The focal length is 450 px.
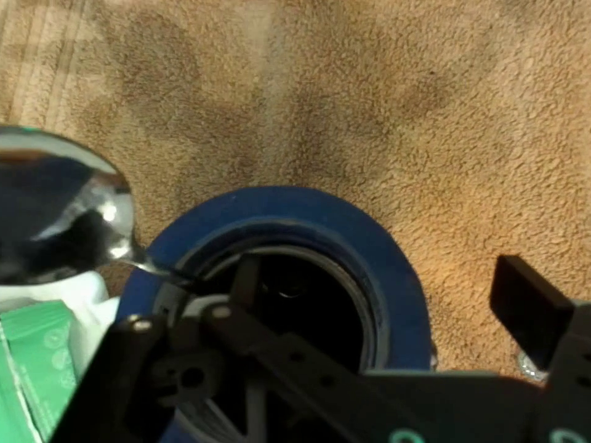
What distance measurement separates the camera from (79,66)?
249 millimetres

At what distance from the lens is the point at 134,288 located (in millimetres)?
158

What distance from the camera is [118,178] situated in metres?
0.12

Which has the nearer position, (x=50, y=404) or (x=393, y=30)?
(x=50, y=404)

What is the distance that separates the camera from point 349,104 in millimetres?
251

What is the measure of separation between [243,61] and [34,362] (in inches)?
7.39

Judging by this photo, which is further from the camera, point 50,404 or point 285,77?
point 285,77

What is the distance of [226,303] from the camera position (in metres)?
0.12

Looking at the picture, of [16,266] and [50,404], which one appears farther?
[50,404]

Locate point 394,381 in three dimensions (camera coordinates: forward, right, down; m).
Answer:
(0.093, 0.020, 0.033)

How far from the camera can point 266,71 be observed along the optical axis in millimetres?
251

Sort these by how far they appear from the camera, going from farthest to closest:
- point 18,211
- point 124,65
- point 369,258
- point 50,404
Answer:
1. point 124,65
2. point 50,404
3. point 369,258
4. point 18,211

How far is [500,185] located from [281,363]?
20.6 centimetres

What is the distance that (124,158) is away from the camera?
0.25 meters

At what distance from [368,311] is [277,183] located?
0.360 ft

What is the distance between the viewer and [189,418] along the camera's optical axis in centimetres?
14.7

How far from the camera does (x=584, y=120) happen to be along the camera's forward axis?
0.25 m

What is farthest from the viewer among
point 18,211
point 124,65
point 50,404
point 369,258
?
point 124,65

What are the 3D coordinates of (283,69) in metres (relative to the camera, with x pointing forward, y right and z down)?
(0.251, -0.007, -0.084)

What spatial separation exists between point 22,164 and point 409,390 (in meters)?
0.09

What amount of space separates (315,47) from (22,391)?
230 mm

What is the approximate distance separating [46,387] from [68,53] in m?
0.18

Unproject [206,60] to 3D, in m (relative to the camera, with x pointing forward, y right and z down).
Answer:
(0.251, -0.049, -0.090)
